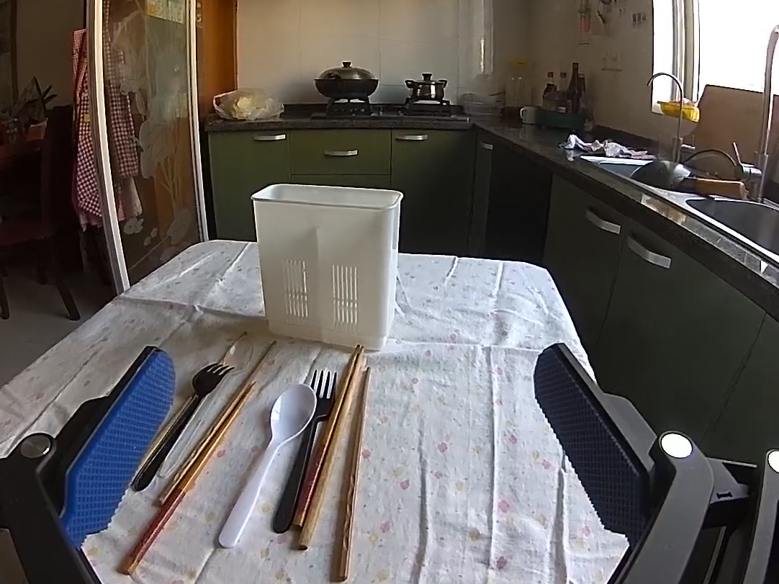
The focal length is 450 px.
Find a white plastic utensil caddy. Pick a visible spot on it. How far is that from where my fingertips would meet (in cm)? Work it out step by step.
Where the fingertips would meet: at (352, 353), depth ≈ 12.9 cm
White plastic utensil caddy: at (326, 244), depth ≈ 41.9 cm
Ahead = object depth − fingertip depth = 41.9 − 12.9 = 29.0 cm
Right of the fingertips ≈ -2.2 cm
Down from the fingertips ≈ -2.4 cm
Straight-line distance = √(ahead² + right² + down²) = √(29.0² + (-2.2)² + (-2.4)²) = 29.2 cm
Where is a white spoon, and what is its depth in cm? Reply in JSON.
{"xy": [294, 407], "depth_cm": 36.0}
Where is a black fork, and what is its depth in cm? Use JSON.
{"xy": [322, 384], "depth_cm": 39.3}
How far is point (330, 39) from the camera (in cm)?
235.8
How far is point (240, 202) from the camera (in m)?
2.121
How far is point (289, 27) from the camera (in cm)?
233.9
